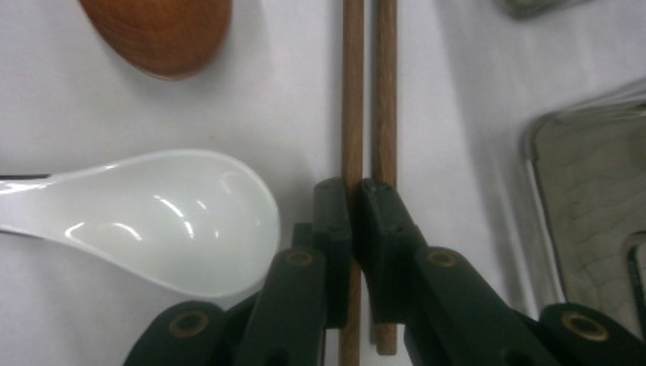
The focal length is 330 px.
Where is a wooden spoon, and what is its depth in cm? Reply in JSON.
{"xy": [165, 34], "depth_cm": 8.5}
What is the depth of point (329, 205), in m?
0.08
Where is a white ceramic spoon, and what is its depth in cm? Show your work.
Location: (169, 212)
Edges: (140, 156), (140, 275)
Span in pixels = 275 - 156 = 119 px
Real span: about 3.5 cm
Distance from the camera = focal length * real span / span in pixels = 330 * 3.5 / 119 = 9.7 cm
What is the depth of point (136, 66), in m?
0.09
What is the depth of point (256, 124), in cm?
10.9
